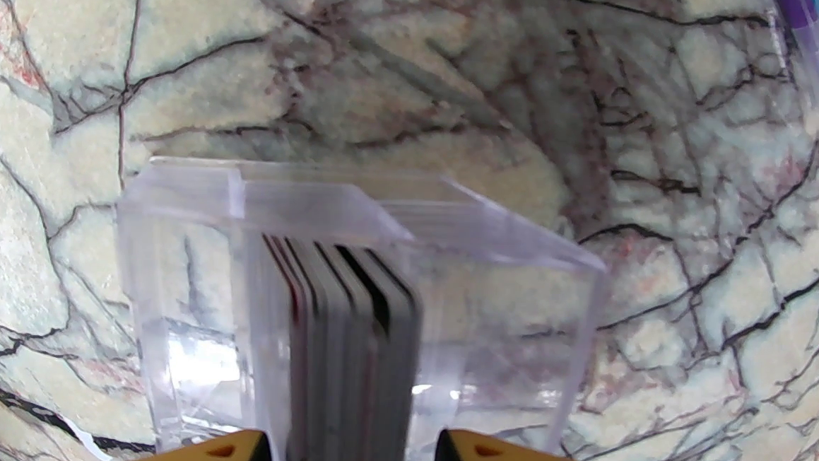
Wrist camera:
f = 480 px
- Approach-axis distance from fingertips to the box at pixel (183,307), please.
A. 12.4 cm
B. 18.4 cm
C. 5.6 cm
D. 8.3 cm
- C
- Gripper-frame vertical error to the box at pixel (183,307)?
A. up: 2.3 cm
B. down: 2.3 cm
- B
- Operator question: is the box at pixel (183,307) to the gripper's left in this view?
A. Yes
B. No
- A
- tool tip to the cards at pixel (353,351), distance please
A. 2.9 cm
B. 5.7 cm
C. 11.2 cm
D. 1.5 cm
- A
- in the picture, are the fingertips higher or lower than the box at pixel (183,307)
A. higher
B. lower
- B
